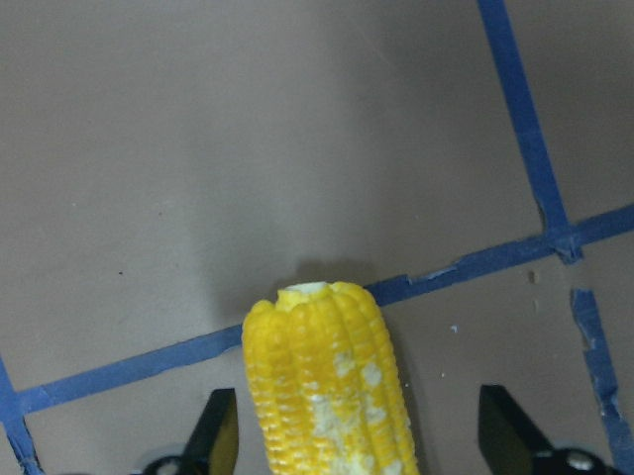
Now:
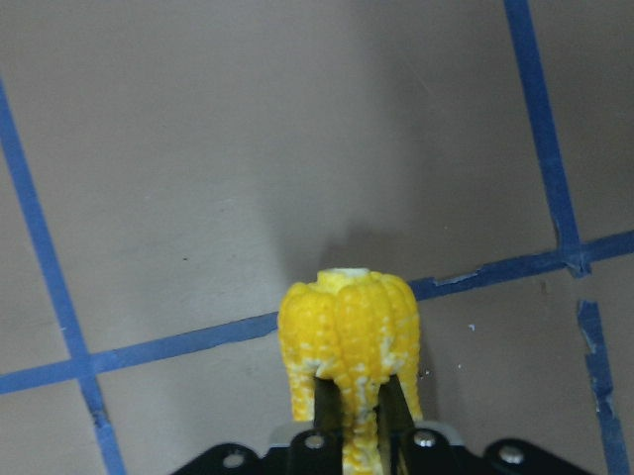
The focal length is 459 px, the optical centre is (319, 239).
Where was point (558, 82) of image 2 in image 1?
[530, 46]
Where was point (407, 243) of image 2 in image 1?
[375, 238]
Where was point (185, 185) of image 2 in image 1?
[115, 187]
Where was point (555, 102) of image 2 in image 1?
[528, 68]
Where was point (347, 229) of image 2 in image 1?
[305, 225]
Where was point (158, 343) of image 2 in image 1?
[94, 374]
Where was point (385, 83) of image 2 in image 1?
[337, 57]
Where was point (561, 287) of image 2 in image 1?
[551, 276]
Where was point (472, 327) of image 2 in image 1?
[454, 328]
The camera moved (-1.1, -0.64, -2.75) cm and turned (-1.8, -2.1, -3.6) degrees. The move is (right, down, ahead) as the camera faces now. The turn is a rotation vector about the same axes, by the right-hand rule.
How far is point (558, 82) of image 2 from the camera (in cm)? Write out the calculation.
In image 1: (530, 46)
Lens distortion: small
With the camera's turn undone = (530, 46) rotated by (1.8, 2.1, 3.6) degrees = (566, 40)
Shift in y = 40 - 82 = -42 px
Pixels from centre = 40 - 239 = -199 px
Depth = (focal length * move down - pixels from centre * move ahead) / shift = (459 * (-0.64) - (-199) * (-2.75)) / (-42) = (-293.76 - 547.25) / (-42) = -841.01 / (-42) = 20.0 cm
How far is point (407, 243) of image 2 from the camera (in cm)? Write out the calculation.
In image 1: (375, 238)
Lens distortion: small
With the camera's turn undone = (375, 238) rotated by (1.8, 2.1, 3.6) degrees = (393, 228)
Shift in y = 228 - 243 = -15 px
Pixels from centre = 228 - 239 = -11 px
Depth = (focal length * move down - pixels from centre * move ahead) / shift = (459 * (-0.64) - (-11) * (-2.75)) / (-15) = (-293.76 - 30.25) / (-15) = -324.01 / (-15) = 21.6 cm
